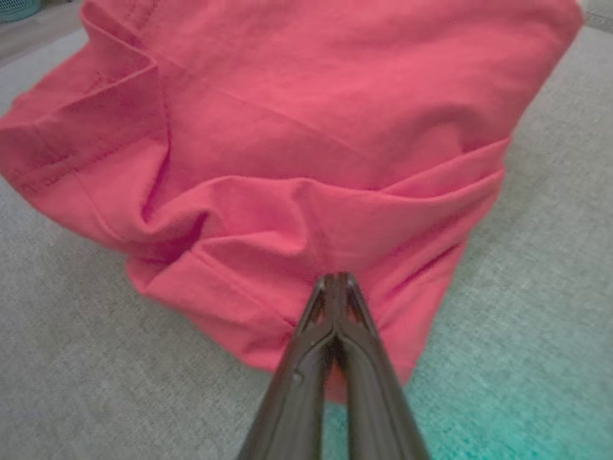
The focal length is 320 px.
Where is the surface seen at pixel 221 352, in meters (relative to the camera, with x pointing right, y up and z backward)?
(-0.029, -0.043, -0.109)

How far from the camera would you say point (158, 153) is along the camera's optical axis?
0.383 ft

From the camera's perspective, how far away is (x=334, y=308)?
8.0cm

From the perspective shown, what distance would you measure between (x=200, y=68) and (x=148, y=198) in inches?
1.96

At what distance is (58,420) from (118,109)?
112mm

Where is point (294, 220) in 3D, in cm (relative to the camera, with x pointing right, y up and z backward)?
(-0.4, 0.3, -9.5)

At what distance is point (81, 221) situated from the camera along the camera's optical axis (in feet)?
0.345

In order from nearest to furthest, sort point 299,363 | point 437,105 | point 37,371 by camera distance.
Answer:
point 299,363 < point 437,105 < point 37,371

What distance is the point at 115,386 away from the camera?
0.367ft

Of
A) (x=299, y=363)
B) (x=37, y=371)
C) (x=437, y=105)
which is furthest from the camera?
(x=37, y=371)

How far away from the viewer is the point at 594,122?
146mm

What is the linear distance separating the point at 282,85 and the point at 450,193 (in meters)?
0.065

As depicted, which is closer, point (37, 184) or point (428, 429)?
point (428, 429)

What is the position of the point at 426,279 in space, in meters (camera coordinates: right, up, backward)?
(0.037, -0.015, -0.095)

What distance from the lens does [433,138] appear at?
0.321ft

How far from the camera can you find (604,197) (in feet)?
0.384

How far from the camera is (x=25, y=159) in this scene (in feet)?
0.360

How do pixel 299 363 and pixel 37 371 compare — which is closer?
pixel 299 363

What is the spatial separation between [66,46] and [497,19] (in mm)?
360

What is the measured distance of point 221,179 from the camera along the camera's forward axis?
0.334 ft

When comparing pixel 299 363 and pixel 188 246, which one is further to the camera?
pixel 188 246

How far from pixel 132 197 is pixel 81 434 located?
84 mm

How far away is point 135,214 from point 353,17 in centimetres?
9.4
